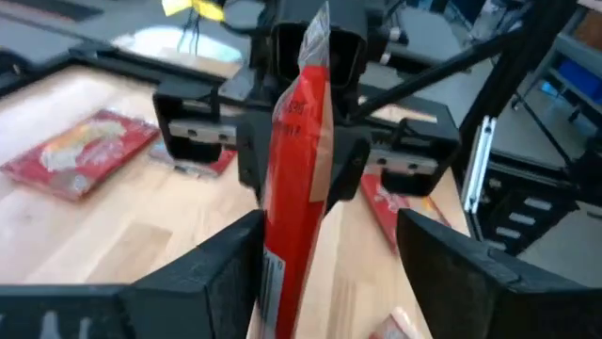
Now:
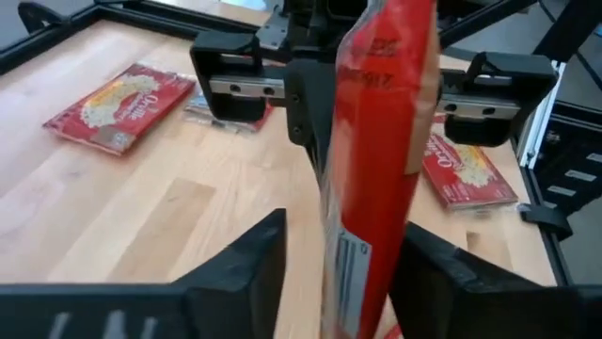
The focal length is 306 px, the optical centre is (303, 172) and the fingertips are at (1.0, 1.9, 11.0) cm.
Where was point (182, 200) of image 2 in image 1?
[138, 243]
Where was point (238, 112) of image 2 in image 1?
[193, 154]
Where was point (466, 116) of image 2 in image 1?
[395, 169]
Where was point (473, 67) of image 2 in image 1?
[398, 129]
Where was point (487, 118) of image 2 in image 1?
[413, 172]
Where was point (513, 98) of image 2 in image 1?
[431, 157]
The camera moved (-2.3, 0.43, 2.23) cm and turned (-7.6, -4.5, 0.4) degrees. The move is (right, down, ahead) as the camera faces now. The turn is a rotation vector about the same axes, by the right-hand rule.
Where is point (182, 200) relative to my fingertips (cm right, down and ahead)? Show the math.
In image 1: (138, 243)
Lens distortion: small, but the point shifts too little to triangulate reliably
Estimated depth ≈ 32.1 cm
Right of the camera = (x - centre x) · depth / focal length = (182 - 303) · 32.1 / 306 = -12.7 cm
Down from the camera = (y - centre y) · depth / focal length = (200 - 172) · 32.1 / 306 = 2.9 cm
From the fingertips = (right, down, depth) - fingertips = (-12.7, 2.9, 32.1) - (1.0, 1.9, 11.0) = (-13.7, 1.0, 21.1) cm
Between the fingers? no
